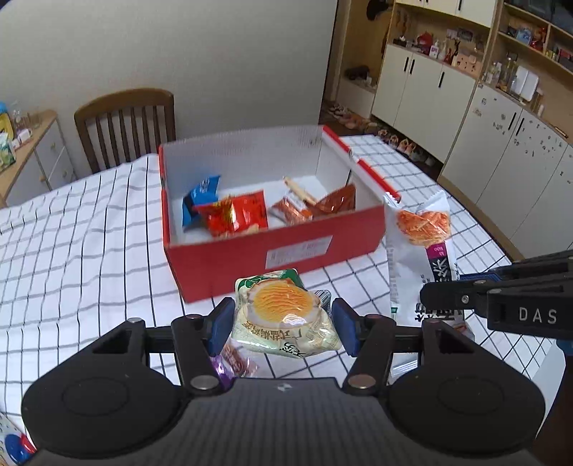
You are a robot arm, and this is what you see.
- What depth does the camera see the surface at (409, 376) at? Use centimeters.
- roughly 5.7 cm
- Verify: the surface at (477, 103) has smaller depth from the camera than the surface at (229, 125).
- nope
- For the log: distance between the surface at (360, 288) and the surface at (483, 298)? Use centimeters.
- roughly 23.4 cm
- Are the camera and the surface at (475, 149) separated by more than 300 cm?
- nope
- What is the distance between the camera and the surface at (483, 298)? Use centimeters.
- roughly 11.0 cm
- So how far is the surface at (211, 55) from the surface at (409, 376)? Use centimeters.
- roughly 118.5 cm
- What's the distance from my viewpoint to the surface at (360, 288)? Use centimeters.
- roughly 34.1 cm
